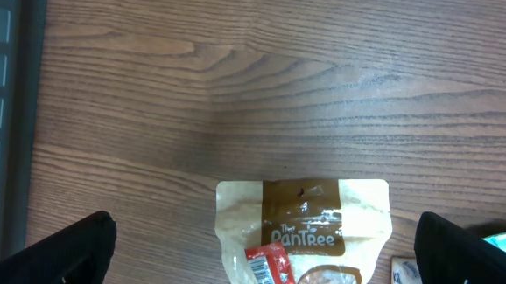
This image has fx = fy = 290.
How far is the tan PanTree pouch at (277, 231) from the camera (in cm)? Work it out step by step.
True span ≈ 15.6 cm
Edges: (215, 231), (391, 231)
Span in pixels = 391 - 215 = 176 px
Distance = focal length * true span / span in pixels = 290 * 15.6 / 176 = 25.7 cm
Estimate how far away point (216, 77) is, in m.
0.27
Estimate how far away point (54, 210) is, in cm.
29.3
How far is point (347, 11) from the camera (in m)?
0.25
